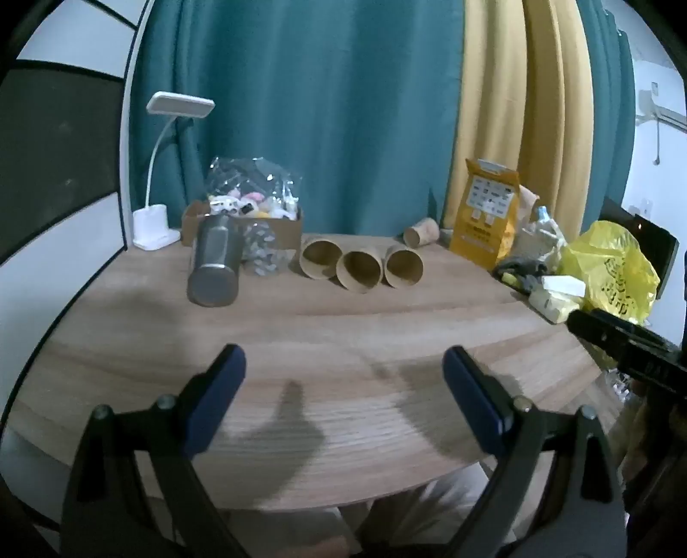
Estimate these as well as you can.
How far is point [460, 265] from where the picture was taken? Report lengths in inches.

23.6 inches.

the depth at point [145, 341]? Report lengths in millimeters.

246 millimeters.

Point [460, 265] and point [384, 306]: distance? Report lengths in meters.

0.306 meters.

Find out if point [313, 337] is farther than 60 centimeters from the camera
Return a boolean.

False

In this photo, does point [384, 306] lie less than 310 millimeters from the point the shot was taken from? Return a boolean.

False

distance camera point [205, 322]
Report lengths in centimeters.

30.3 centimeters.

